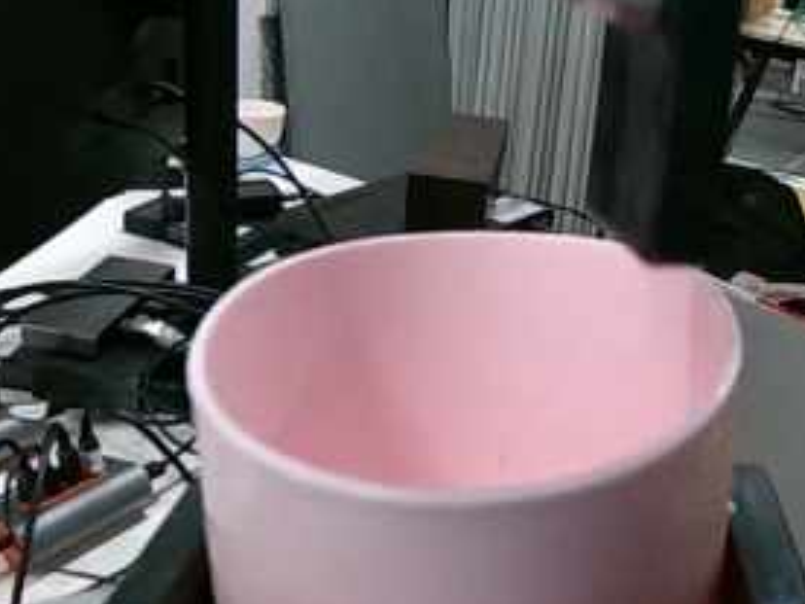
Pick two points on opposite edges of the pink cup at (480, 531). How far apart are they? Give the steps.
Actual size ≈ 5.4 cm
Endpoints: (208, 531), (724, 531)
Apparent size = 724 − 208 = 516 px
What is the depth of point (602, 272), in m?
0.152
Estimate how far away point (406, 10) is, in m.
2.535
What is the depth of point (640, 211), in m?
0.142
